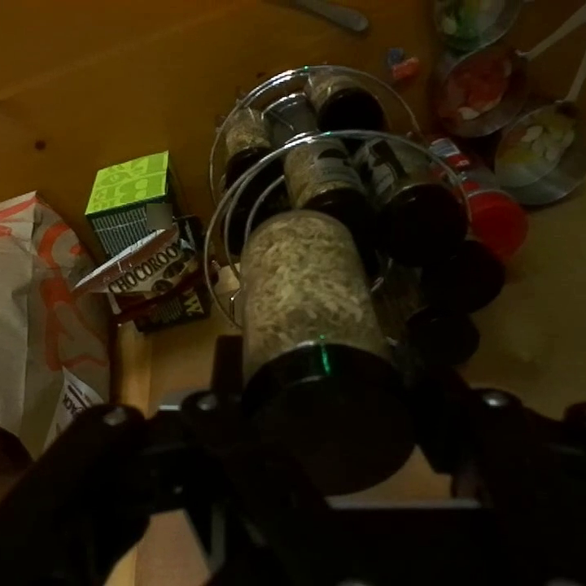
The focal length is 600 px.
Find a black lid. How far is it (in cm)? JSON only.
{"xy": [460, 282], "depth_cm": 33.5}
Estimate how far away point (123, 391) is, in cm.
52.8
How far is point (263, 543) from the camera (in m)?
0.081
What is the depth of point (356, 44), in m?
0.487
